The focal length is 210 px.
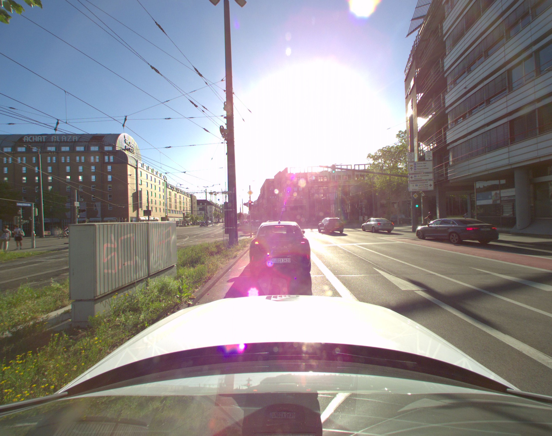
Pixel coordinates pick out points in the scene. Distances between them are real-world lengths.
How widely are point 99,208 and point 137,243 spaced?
68.1m

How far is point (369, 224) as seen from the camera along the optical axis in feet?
72.6

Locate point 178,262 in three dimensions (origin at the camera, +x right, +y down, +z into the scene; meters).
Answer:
(-2.66, 1.18, 5.42)

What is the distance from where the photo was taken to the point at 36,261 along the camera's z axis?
9959mm

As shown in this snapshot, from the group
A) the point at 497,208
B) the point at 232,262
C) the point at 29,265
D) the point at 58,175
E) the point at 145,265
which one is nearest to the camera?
the point at 145,265

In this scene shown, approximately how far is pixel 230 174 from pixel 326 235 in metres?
10.1

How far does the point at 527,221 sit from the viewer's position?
1291cm

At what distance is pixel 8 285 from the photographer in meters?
5.96

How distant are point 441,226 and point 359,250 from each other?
6311 mm

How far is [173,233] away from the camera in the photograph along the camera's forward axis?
16.8ft

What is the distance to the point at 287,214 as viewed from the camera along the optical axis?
249 feet

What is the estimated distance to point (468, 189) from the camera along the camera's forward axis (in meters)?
22.3

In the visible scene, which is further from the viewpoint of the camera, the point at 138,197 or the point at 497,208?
the point at 138,197

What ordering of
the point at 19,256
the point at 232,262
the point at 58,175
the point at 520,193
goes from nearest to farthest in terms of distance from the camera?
1. the point at 232,262
2. the point at 19,256
3. the point at 520,193
4. the point at 58,175

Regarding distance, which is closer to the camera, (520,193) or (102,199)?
(520,193)

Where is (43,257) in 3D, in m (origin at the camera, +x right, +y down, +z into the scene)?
(-13.13, 2.24, 11.47)

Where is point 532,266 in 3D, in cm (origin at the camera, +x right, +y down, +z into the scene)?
(745, 144, 608)

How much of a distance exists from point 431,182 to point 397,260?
1709 cm

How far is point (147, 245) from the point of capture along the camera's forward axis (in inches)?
163

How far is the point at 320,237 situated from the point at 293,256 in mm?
11360

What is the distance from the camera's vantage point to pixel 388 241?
42.3ft

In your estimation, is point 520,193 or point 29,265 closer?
point 29,265

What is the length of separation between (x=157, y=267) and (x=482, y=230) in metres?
13.9
